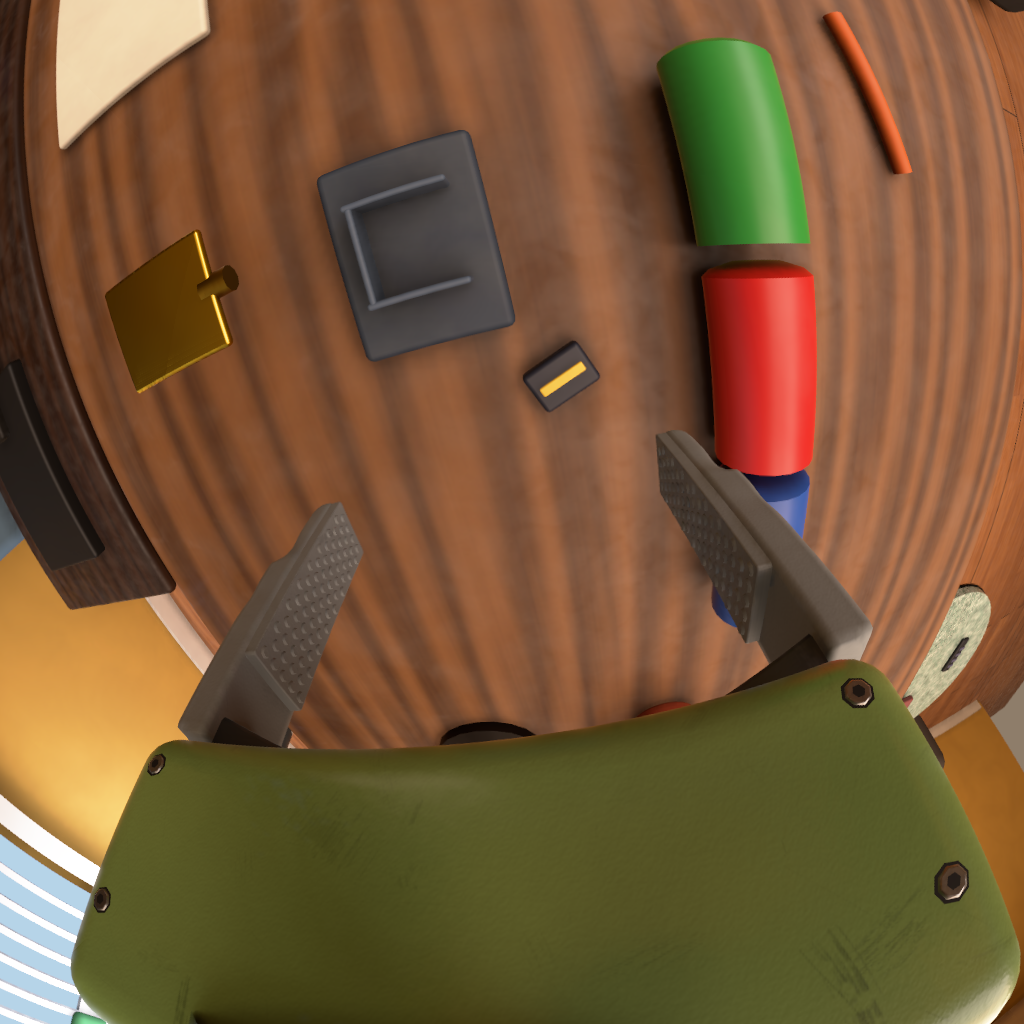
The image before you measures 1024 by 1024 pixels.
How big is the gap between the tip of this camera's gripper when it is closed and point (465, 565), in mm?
202

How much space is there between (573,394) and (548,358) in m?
0.03

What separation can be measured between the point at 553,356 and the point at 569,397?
2.7 cm

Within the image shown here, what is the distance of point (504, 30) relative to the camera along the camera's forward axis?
0.508 ft

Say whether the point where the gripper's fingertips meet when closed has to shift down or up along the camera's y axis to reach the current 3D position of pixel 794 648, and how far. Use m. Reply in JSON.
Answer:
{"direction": "down", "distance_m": 0.027}

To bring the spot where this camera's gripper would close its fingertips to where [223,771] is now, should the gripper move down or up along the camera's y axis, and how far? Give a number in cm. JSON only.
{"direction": "down", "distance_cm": 4.0}

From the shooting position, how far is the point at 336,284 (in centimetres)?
23.6

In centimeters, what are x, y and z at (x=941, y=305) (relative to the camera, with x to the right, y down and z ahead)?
(35.2, -16.9, 22.3)

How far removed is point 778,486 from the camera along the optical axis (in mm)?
245

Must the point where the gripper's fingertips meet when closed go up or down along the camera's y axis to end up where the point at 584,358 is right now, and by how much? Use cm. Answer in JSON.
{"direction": "up", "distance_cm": 8.5}

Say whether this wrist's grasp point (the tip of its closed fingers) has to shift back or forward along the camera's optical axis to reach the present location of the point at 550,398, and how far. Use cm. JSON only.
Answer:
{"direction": "forward", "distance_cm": 11.8}

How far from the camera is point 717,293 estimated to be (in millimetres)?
203

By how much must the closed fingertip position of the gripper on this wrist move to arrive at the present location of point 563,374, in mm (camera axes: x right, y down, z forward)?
(34, -75, 108)

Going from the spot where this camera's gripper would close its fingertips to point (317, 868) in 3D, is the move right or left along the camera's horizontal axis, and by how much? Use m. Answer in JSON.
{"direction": "left", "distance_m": 0.016}

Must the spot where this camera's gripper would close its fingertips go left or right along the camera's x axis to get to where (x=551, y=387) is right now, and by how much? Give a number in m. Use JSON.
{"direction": "right", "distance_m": 0.027}

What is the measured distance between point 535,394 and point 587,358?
0.04m

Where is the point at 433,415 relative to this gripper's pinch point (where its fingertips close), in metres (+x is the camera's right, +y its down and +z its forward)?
(-0.046, -0.056, 0.135)

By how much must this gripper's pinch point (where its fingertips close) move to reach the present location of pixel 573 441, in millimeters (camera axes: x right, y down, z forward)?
(44, -41, 145)

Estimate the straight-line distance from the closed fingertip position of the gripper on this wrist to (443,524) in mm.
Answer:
182

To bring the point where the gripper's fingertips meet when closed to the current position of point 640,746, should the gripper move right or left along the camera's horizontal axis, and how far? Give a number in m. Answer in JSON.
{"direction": "right", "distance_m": 0.017}
